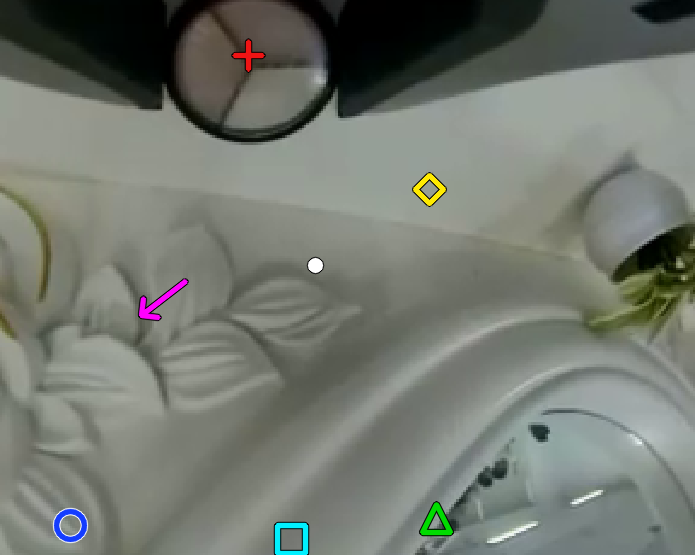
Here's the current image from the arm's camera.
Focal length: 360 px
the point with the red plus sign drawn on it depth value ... 6 cm
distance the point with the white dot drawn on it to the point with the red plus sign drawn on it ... 9 cm
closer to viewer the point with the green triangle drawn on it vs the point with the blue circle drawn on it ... The point with the blue circle drawn on it
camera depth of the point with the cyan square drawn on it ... 8 cm
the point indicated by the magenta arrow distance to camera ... 10 cm
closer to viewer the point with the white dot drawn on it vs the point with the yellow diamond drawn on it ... The point with the white dot drawn on it
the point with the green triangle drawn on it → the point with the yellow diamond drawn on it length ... 14 cm
